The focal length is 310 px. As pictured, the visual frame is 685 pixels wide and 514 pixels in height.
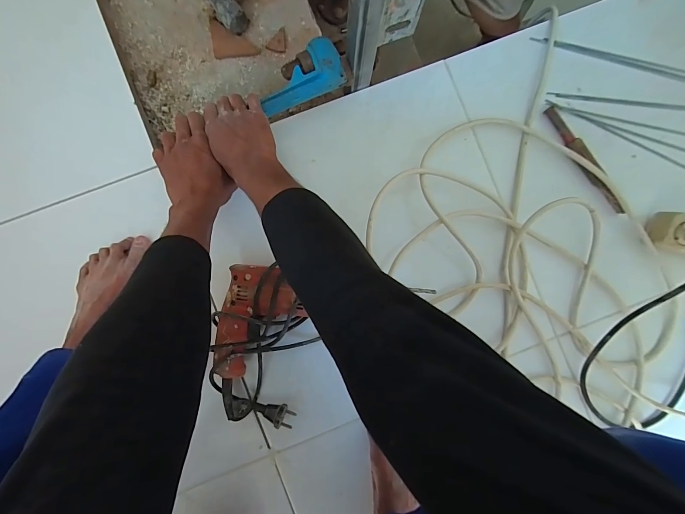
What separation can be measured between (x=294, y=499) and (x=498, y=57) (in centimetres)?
85.8

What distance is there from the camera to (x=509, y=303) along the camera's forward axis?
1.657ft

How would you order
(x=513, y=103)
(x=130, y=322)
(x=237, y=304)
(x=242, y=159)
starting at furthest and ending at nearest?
1. (x=513, y=103)
2. (x=237, y=304)
3. (x=242, y=159)
4. (x=130, y=322)

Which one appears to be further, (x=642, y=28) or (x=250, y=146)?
(x=642, y=28)

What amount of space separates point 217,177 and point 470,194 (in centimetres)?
40.3

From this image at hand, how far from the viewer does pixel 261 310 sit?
1.506 feet

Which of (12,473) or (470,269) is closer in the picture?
(12,473)

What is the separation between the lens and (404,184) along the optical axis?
1.756 ft

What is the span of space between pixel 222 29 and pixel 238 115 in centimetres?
28.4

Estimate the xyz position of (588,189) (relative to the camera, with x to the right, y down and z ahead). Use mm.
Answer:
(396, -109, 501)

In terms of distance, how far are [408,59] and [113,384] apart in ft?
3.011

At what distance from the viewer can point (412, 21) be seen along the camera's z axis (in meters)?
0.416

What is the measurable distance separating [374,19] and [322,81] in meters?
0.117

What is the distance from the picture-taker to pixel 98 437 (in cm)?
18.4

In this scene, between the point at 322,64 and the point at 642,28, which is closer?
the point at 322,64

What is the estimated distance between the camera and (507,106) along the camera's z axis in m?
0.523

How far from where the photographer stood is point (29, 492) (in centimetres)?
15.0

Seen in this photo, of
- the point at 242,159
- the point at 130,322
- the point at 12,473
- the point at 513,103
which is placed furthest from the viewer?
the point at 513,103

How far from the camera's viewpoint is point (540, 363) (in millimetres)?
505

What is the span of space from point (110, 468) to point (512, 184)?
594 millimetres

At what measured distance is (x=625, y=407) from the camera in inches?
19.76

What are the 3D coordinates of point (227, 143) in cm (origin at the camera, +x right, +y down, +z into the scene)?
(-14.8, -14.5, 39.9)

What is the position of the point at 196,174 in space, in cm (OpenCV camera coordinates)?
(-18.5, -10.5, 39.7)
